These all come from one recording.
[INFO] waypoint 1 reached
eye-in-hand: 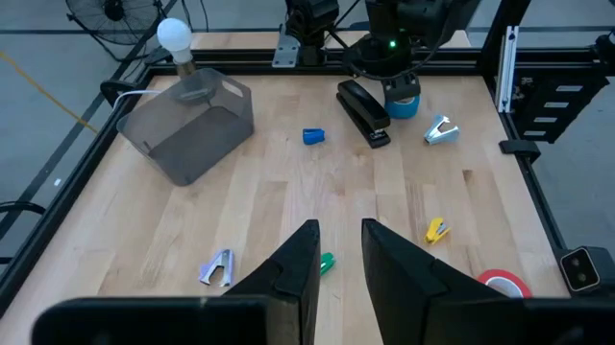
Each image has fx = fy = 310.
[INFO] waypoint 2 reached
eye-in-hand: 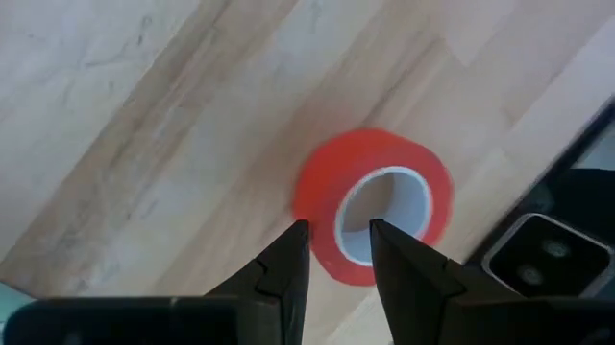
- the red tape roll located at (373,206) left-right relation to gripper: Right.
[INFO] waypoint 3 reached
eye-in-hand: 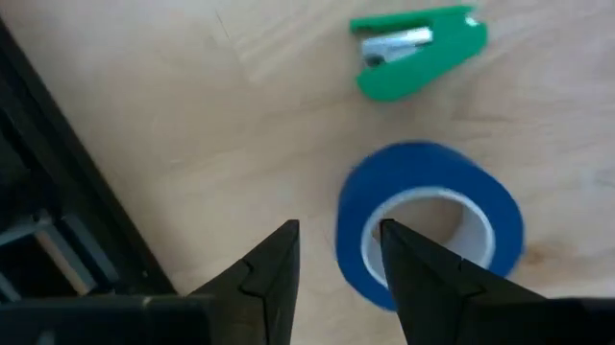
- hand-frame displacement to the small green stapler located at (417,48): Right: 22 mm / up: 60 mm / forward: 5 mm.
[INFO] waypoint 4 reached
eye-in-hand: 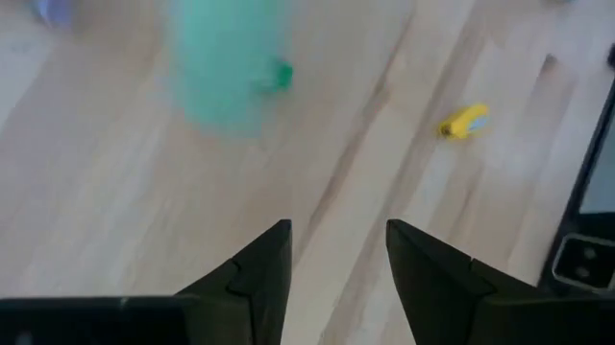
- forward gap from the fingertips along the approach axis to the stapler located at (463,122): 150 mm.
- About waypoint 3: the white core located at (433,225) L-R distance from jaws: Right: 42 mm.
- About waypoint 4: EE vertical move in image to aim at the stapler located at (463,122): Up.
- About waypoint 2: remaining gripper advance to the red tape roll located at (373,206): 35 mm.
